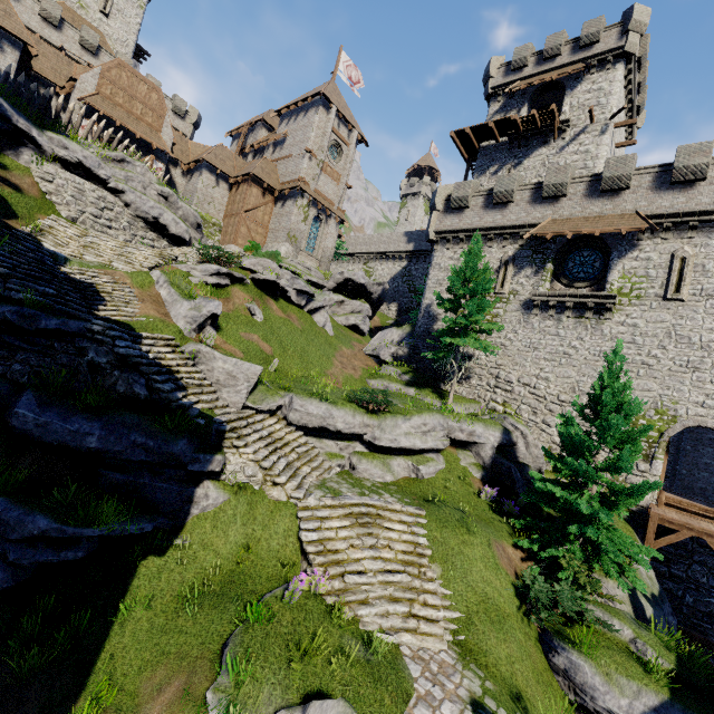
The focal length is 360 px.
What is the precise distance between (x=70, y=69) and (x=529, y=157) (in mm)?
35984

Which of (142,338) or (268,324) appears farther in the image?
(268,324)

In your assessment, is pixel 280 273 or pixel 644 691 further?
pixel 280 273

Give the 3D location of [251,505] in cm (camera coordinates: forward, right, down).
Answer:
(1019, -301, 425)

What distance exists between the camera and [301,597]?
8297 millimetres

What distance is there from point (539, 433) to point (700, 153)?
15799 mm

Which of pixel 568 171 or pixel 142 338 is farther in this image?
pixel 568 171

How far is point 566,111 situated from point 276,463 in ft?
110

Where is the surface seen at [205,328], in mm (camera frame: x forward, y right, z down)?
(15273, -6467, -1217)

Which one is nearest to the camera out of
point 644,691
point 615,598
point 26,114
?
point 644,691

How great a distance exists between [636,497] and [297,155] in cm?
3537

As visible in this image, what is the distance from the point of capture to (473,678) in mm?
7891

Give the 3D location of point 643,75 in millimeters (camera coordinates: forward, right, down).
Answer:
(29047, 23283, -22920)

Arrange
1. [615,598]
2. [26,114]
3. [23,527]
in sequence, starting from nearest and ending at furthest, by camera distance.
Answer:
[23,527] → [615,598] → [26,114]

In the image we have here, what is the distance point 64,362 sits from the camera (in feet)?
31.0

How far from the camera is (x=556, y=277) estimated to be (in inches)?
859

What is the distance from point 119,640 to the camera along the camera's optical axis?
7.13m

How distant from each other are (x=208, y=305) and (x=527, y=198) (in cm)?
2031

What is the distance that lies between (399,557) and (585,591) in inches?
225

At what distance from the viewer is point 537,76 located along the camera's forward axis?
29531mm

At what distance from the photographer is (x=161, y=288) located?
50.1ft

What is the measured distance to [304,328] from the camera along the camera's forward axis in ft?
75.1

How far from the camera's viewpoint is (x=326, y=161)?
3434cm
